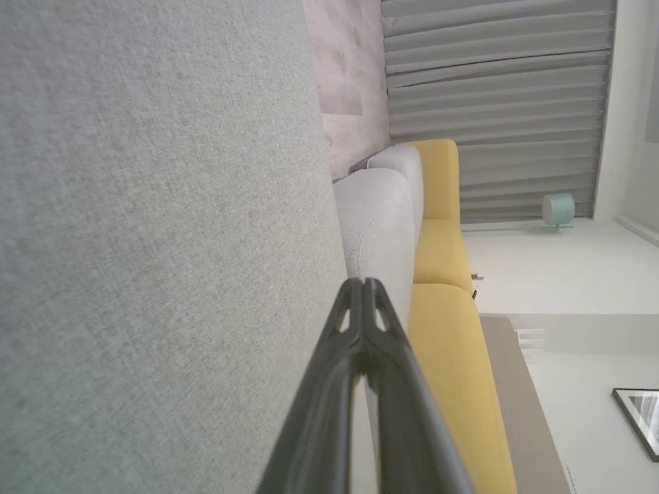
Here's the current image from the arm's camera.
0.056 m: is the spot at pixel column 49, row 214 farther than that from the camera? (yes/no) Yes
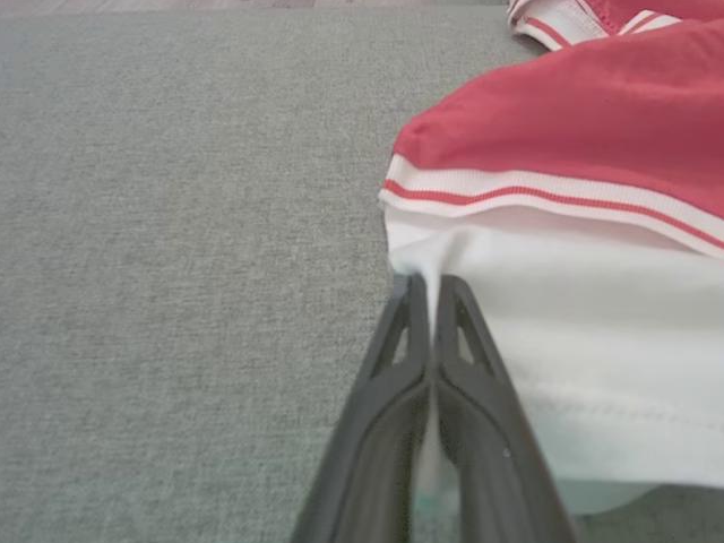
0.088 m: is the spot at pixel column 147, row 162 farther than that from the camera? (yes/no) Yes
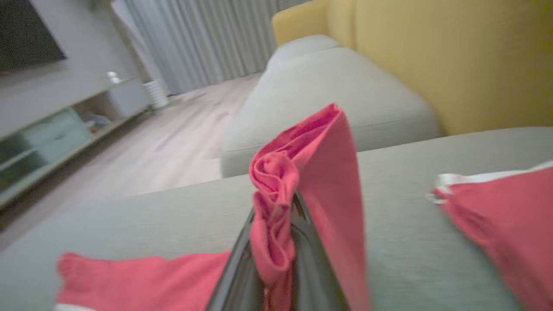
0.2 m: is the spot at pixel column 198, row 237 farther than that from the camera? (yes/no) Yes
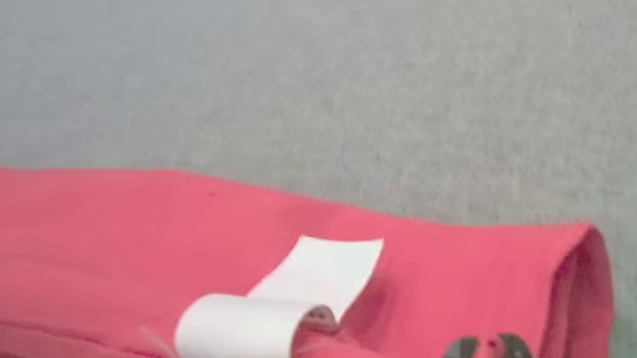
0.6 m: is the spot at pixel column 24, row 115 farther than that from the camera? (yes/no) No
